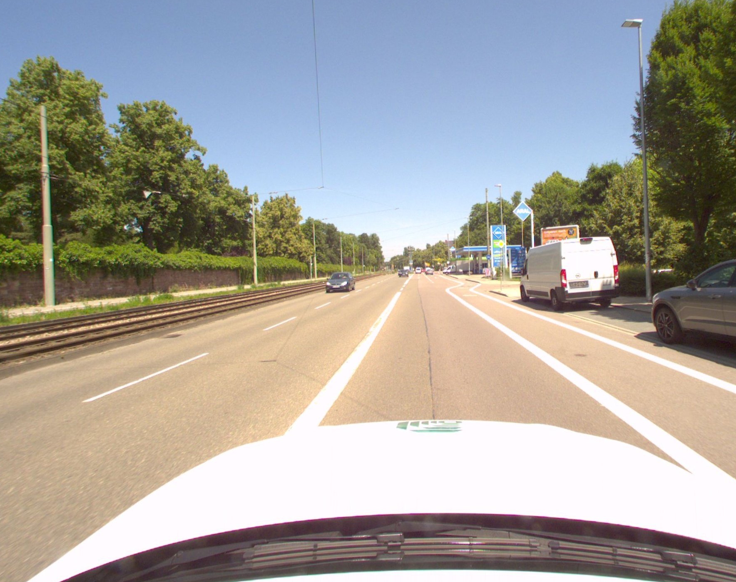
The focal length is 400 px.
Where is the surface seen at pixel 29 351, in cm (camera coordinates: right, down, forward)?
(-702, 122, 973)

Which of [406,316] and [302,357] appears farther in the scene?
[406,316]

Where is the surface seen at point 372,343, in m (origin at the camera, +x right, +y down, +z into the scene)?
(0.15, 1.03, 8.34)

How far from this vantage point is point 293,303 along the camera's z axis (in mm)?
21076

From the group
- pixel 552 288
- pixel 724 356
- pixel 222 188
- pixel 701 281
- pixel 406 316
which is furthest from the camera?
pixel 222 188

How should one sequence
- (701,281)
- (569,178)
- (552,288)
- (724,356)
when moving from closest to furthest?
1. (724,356)
2. (701,281)
3. (552,288)
4. (569,178)

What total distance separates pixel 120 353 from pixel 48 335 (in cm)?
547

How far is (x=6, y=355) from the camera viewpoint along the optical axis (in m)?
10.6

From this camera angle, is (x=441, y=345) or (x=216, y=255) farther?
(x=216, y=255)

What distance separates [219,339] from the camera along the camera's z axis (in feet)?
35.1

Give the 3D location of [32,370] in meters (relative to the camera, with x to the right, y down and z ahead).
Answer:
(-6.10, 1.42, 8.55)

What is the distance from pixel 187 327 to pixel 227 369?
765cm

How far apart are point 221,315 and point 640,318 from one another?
14.0m

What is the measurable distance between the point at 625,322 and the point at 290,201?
70154 millimetres

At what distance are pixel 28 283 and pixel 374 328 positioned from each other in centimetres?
2079

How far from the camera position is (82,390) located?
6.57 m

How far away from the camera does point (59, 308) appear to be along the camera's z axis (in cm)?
2179

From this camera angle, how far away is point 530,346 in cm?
740

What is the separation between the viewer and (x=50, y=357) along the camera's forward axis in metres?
9.39

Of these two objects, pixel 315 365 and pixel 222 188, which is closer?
pixel 315 365

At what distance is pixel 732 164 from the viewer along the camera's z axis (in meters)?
10.9

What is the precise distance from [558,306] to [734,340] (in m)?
8.09

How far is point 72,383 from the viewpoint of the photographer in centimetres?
712
